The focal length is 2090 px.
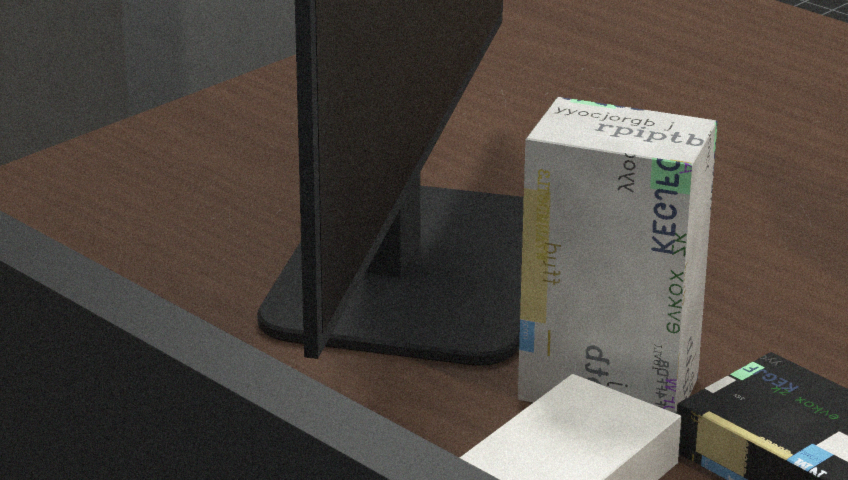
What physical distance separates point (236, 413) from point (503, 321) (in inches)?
29.45

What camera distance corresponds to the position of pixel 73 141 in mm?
1580

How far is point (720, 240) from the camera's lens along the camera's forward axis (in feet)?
4.73

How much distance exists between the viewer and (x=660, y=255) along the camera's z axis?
1182 mm

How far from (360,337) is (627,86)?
0.46m

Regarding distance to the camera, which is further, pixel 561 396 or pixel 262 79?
pixel 262 79

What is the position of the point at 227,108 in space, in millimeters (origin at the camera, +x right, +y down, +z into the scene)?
(-153, -103, 1634)

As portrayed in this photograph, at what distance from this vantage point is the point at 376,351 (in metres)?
1.30

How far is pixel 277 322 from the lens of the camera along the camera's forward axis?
4.335ft

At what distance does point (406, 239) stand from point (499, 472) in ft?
0.92

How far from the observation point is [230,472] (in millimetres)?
595

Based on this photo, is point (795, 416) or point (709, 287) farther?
point (709, 287)

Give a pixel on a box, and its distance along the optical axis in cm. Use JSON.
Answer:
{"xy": [615, 250], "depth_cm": 119.0}

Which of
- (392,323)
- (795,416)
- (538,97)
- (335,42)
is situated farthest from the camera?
(538,97)

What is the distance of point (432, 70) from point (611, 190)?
21.8cm

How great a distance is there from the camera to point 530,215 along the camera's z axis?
119.9 cm

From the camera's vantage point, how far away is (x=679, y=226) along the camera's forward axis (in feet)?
3.84

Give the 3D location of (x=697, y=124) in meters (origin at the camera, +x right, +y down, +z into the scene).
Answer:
(0.156, -0.066, 1.195)
